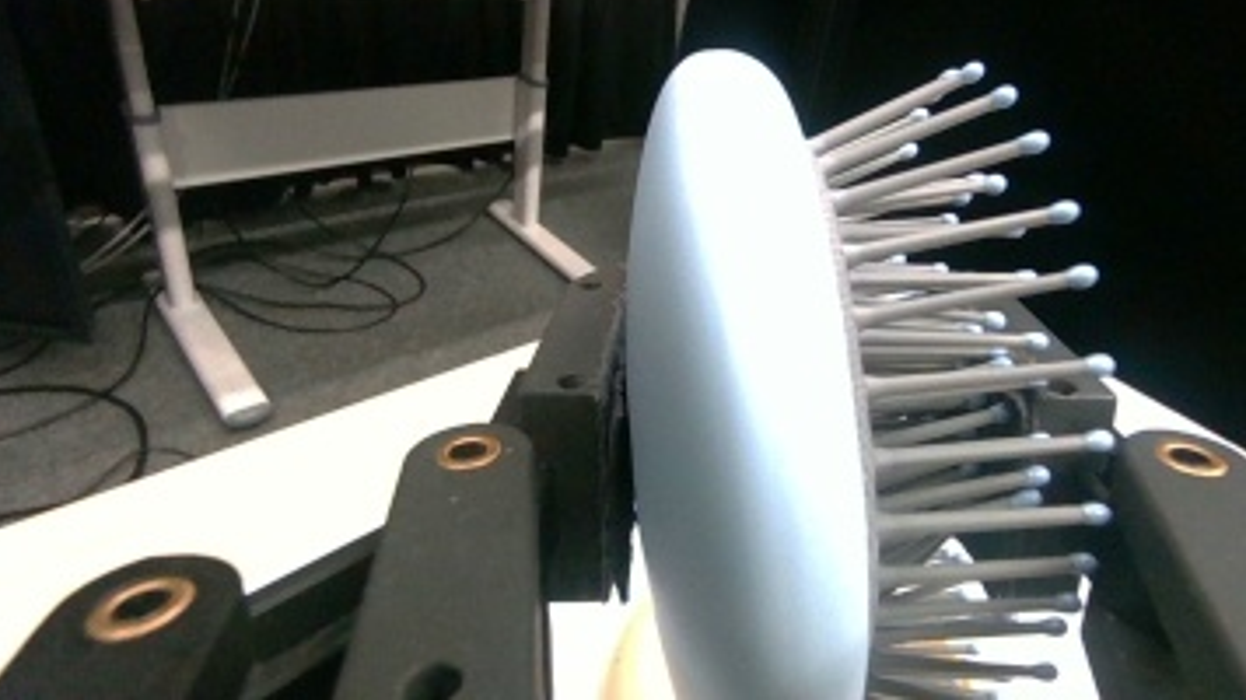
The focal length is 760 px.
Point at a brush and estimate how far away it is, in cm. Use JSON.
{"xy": [743, 400], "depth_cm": 6.4}
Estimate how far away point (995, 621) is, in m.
0.078
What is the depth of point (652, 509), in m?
0.073
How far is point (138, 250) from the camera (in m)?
1.565
